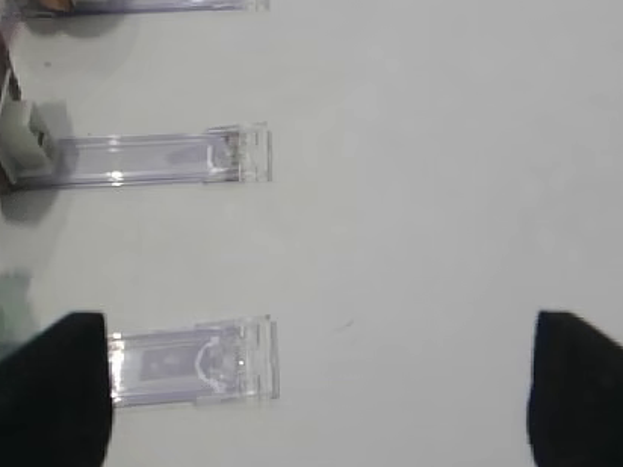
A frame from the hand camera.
1. How far does the camera sit from the surface at (x=572, y=174)?
407 mm
2. Would you say the surface at (x=436, y=374) sits under 200 mm away from the camera?
no
3. How far away does the surface at (x=342, y=30) sit from the point where this was shot?
478 mm
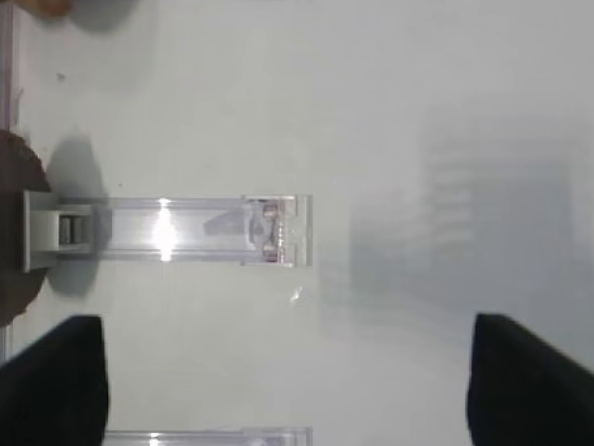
4. How far does the camera sit from the surface at (x=539, y=330)?
339 mm
5. Would you say the surface at (x=365, y=258) sits under 500 mm away from the camera?
yes
6. How far away does the surface at (x=512, y=193) sit from the point where this was shot?
340 mm
